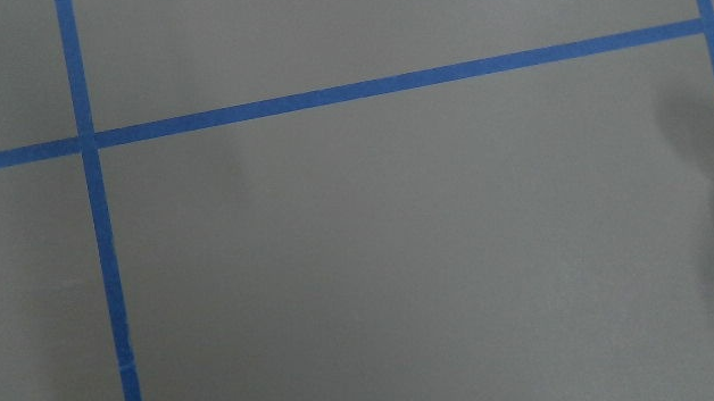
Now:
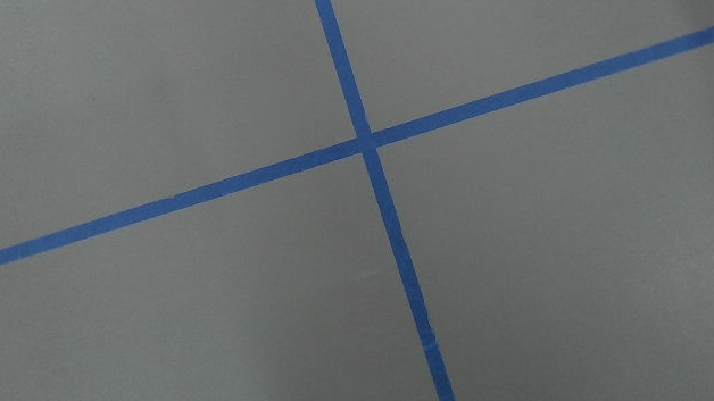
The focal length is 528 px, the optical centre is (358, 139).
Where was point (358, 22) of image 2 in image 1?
[96, 15]
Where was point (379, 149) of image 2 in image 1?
[100, 150]
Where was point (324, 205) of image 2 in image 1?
[33, 203]
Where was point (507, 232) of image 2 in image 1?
[224, 252]
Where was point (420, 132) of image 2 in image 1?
[145, 137]
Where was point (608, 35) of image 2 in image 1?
[353, 60]
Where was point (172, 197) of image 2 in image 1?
out of view
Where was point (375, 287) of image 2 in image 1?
[76, 298]
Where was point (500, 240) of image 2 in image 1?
[216, 260]
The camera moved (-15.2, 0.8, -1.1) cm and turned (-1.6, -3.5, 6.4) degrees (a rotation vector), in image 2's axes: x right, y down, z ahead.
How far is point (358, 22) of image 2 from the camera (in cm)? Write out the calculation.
In image 1: (96, 15)
Lens distortion: small
Without the rotation = (96, 15) rotated by (1.6, 3.5, -6.4) degrees = (121, 31)
Disparity in x = 121 - 358 = -237 px
Pixels from centre = 121 - 358 = -237 px
Depth = (focal length × move right - pixels from centre × move ahead) / disparity = (528 × (-15.2) - (-237) × (-1.1)) / (-237) = (-8025.6 - 260.7) / (-237) = -8286.3 / (-237) = 35.0 cm
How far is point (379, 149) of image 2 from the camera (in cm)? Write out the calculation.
In image 1: (100, 150)
Lens distortion: small
Without the rotation = (100, 150) rotated by (1.6, 3.5, -6.4) degrees = (141, 161)
Disparity in x = 141 - 379 = -238 px
Pixels from centre = 141 - 358 = -217 px
Depth = (focal length × move right - pixels from centre × move ahead) / disparity = (528 × (-15.2) - (-217) × (-1.1)) / (-238) = (-8025.6 - 238.7) / (-238) = -8264.3 / (-238) = 34.7 cm
